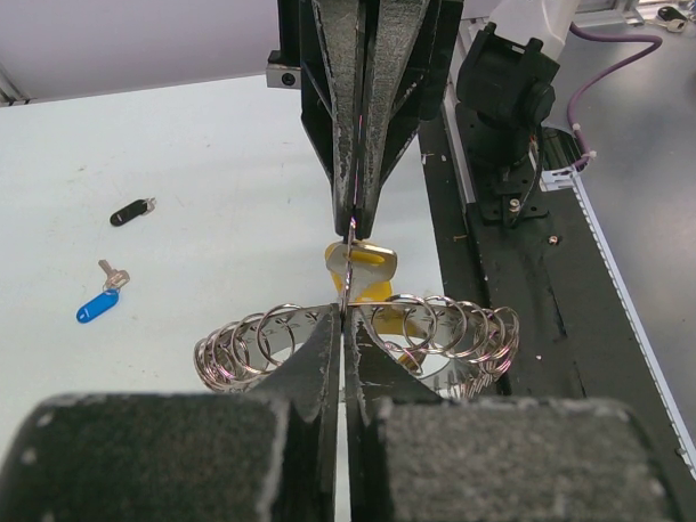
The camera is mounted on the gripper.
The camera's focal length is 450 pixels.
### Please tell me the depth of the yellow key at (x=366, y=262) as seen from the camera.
157 mm

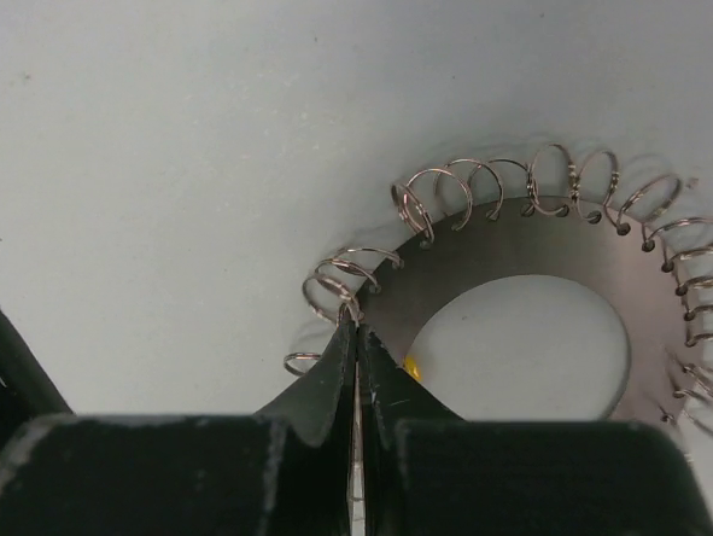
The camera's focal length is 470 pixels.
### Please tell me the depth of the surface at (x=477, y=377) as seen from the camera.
181 mm

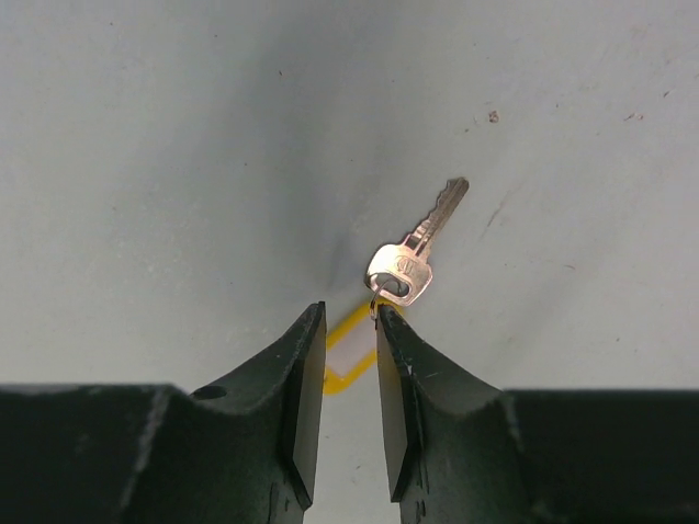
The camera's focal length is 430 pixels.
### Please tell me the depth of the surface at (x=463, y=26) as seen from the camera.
141 mm

